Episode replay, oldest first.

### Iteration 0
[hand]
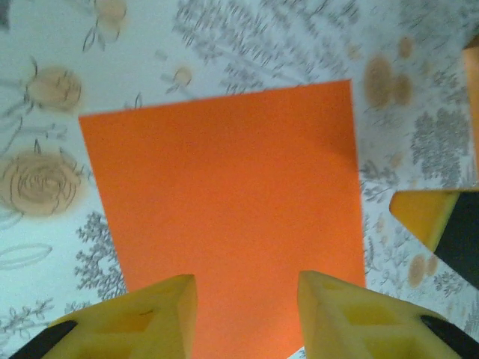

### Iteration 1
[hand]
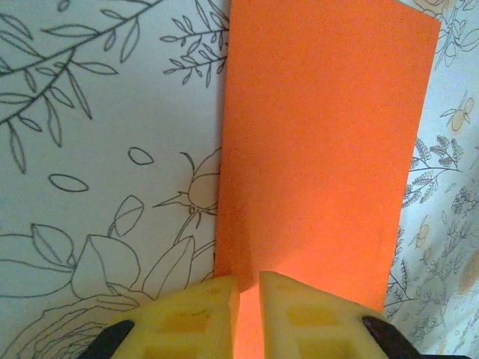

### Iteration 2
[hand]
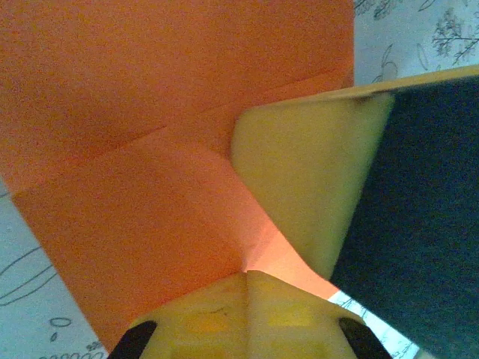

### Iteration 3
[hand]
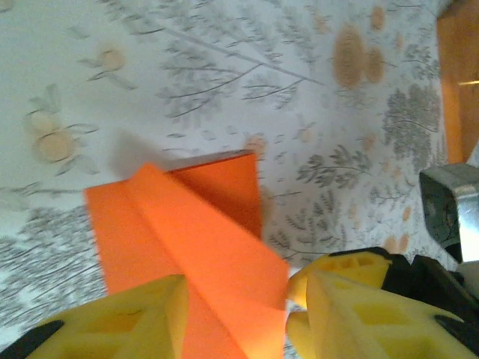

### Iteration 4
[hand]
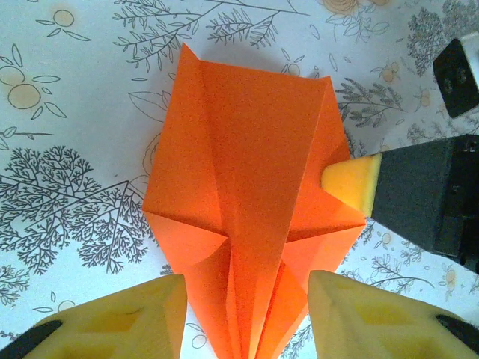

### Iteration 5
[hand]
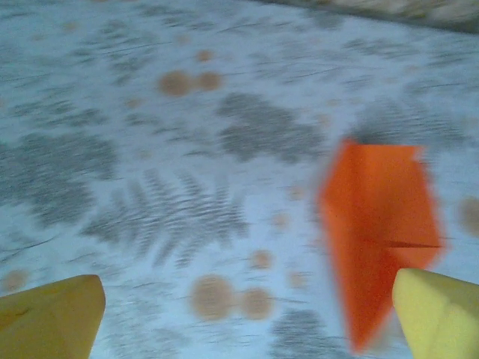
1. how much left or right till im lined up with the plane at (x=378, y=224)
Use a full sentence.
The left/right displacement of the plane at (x=378, y=224) relative to the tool tip is 0.134 metres right.
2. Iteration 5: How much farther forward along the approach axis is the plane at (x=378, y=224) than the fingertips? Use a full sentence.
Along the tool axis, the plane at (x=378, y=224) sits beyond the tool tip by 0.173 metres.
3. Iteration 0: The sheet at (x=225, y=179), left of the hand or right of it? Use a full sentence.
To bring the tool in line with the sheet at (x=225, y=179), nudge it left.
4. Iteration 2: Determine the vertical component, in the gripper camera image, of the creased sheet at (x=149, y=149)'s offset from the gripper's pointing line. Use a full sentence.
In the eye-in-hand camera, the up/down gap between the gripper's aim and the creased sheet at (x=149, y=149) is 0.049 metres up.
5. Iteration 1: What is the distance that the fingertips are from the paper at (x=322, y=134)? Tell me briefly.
The paper at (x=322, y=134) lies roughly 0.055 metres from the fingertips.
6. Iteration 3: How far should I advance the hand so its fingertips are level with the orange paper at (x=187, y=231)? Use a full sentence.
Counting only the direction the gripper points, the orange paper at (x=187, y=231) is ahead of the jaw tips by 0.050 metres.
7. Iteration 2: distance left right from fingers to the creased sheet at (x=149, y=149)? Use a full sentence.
The sideways correction needed to align the end effector with the creased sheet at (x=149, y=149) is 0.023 metres left.
